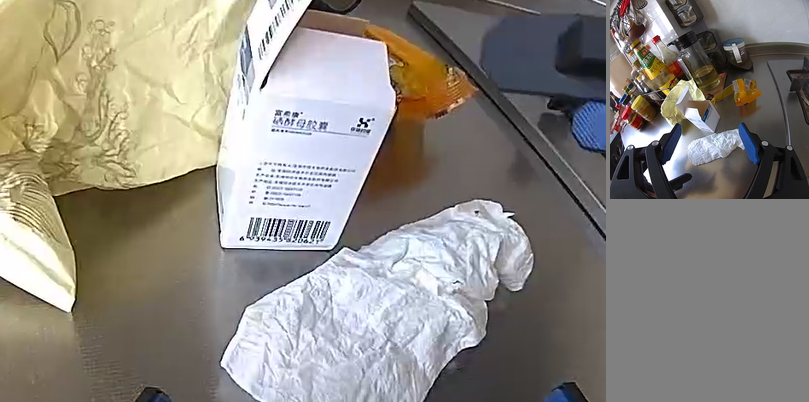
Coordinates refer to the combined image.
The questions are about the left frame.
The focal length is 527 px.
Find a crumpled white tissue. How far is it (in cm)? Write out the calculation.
Pixel: (389, 334)
Edge pixels: (329, 259), (447, 365)
Apparent size = √((447 − 329)² + (365 − 259)²) = 159 px
Actual size ≈ 5.6 cm
Distance from the camera = focal length × actual size ÷ apparent size = 527 × 5.6 ÷ 159 = 18.6 cm
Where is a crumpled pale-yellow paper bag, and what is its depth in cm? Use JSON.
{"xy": [82, 88], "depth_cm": 15.8}
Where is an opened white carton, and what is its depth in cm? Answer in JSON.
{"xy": [304, 138], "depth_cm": 16.0}
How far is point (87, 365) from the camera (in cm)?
14.5
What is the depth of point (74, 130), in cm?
15.8
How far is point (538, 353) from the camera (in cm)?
20.7
